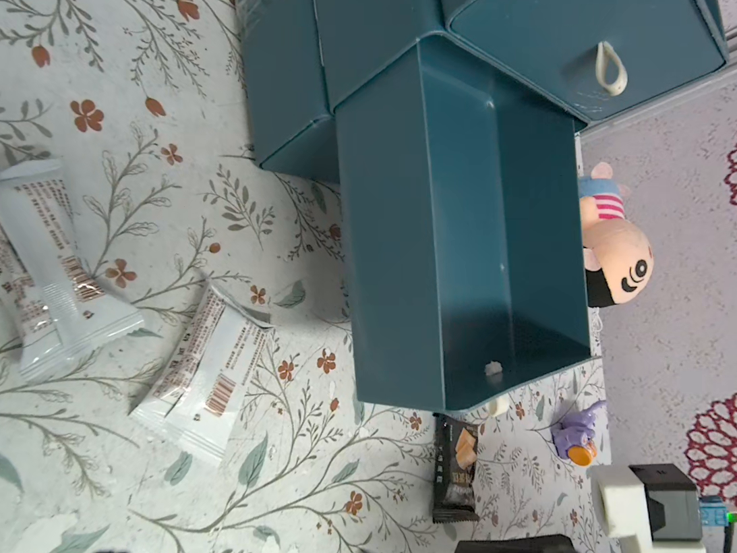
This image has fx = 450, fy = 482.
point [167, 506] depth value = 21.9 centimeters
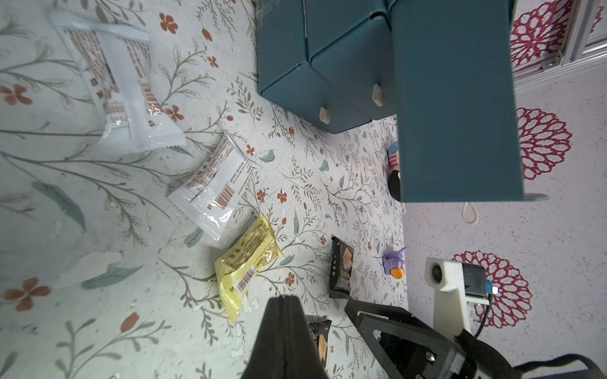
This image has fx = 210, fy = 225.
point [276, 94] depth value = 26.0 centimeters
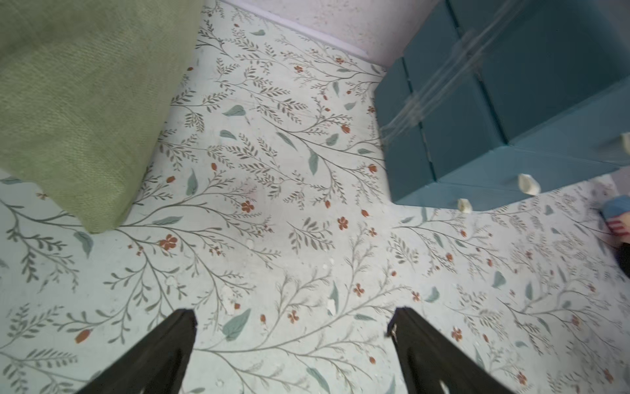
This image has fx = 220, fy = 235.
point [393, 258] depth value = 29.7 centimeters
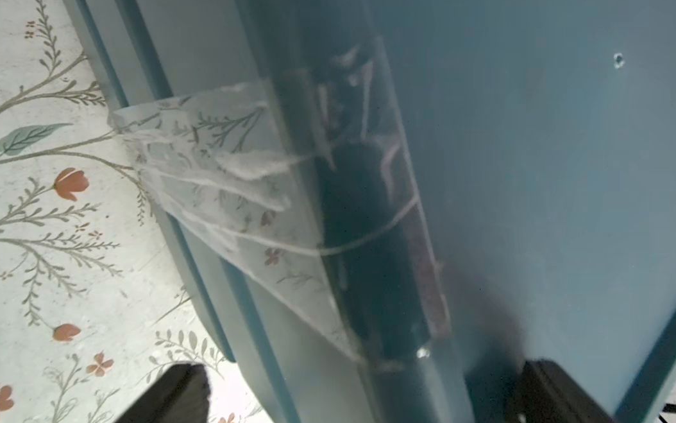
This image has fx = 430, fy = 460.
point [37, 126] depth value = 22.5 centimeters
